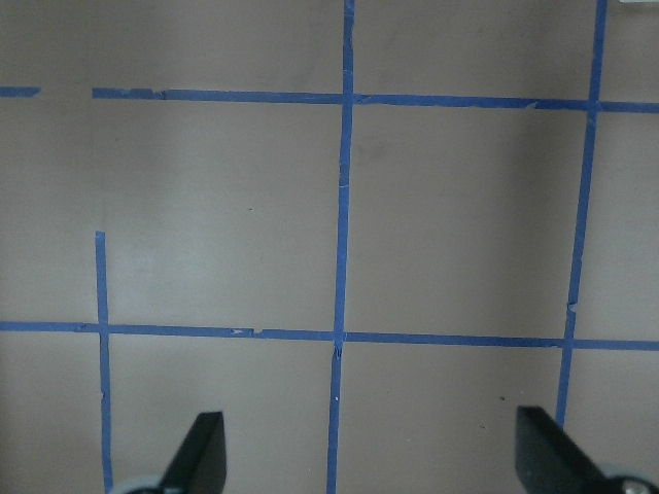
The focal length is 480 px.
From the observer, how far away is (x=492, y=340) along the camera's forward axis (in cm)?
49.8

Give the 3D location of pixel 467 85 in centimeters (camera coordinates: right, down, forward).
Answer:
(13.1, -15.5, 46.1)

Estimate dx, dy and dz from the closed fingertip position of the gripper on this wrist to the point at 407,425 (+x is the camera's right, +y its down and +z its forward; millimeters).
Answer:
(69, 134, 353)

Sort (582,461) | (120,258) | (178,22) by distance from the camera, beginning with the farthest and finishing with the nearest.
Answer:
(120,258) > (178,22) > (582,461)

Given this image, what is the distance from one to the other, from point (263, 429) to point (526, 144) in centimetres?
40.1

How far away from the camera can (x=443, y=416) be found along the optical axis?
0.51 meters

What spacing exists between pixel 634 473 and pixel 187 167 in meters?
0.58

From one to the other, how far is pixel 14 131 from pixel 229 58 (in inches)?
8.93

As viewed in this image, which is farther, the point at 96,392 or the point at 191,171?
the point at 96,392

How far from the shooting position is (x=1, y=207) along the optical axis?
48.5cm

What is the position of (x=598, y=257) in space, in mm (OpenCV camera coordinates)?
(270, 11, 484)

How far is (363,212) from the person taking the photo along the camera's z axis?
0.48 meters

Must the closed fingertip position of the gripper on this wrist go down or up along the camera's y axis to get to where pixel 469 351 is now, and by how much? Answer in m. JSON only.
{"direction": "down", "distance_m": 0.051}

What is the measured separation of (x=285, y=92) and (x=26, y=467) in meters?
0.50

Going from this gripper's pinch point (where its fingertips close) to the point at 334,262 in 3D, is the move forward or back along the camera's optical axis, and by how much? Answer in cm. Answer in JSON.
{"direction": "forward", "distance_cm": 32.9}

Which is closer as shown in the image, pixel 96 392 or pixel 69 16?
pixel 69 16

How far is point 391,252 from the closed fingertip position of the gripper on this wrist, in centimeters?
33.4

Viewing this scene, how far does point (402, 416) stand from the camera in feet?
1.68

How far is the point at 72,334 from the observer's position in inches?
19.83

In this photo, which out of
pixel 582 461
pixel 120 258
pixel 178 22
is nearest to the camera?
pixel 582 461

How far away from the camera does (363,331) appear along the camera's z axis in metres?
0.50

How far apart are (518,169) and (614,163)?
0.308 ft

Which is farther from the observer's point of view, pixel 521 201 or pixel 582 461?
pixel 521 201

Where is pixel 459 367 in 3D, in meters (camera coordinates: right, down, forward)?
(0.134, 0.127, 0.503)

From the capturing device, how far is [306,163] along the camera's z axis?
474 mm

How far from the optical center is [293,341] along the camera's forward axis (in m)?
0.50

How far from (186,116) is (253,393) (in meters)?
0.29
